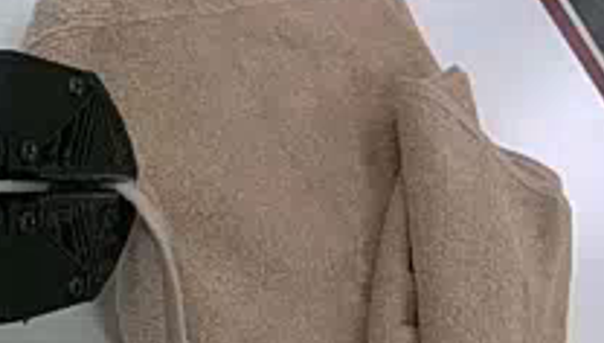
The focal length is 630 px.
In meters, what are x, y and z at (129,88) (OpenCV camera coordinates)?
(-0.074, -0.035, 0.277)

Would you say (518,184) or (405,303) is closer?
(405,303)

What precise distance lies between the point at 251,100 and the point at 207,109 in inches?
1.03

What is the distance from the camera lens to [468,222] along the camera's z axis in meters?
0.311

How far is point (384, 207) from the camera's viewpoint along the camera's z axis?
341mm

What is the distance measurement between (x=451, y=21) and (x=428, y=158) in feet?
0.599

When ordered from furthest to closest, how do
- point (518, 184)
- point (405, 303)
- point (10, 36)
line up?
point (518, 184) > point (405, 303) > point (10, 36)

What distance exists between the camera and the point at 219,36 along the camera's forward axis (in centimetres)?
31.9

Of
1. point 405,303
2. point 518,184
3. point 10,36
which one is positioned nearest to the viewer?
point 10,36

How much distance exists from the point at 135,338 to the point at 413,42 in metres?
0.270

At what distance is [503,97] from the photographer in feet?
1.550

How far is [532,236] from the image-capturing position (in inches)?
14.00

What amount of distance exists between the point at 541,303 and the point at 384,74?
163 mm

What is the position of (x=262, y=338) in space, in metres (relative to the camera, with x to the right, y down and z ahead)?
(-0.016, 0.070, 0.265)

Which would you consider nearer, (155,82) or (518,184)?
(155,82)

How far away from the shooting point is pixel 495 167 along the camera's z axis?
0.344 m

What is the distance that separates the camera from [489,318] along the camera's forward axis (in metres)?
0.294

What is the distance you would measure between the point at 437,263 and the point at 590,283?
213 mm

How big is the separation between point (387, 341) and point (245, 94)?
0.137 meters

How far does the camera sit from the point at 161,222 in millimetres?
256

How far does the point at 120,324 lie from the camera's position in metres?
0.232

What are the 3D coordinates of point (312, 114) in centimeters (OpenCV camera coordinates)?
(0.6, -3.0, 33.6)

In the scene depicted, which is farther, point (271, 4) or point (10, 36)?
point (271, 4)
